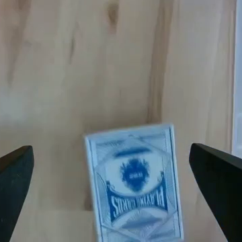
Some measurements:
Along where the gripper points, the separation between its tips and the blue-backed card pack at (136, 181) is 0.04 metres.
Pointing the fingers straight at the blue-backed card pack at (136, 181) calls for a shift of 0.02 metres right and 0.04 metres down.
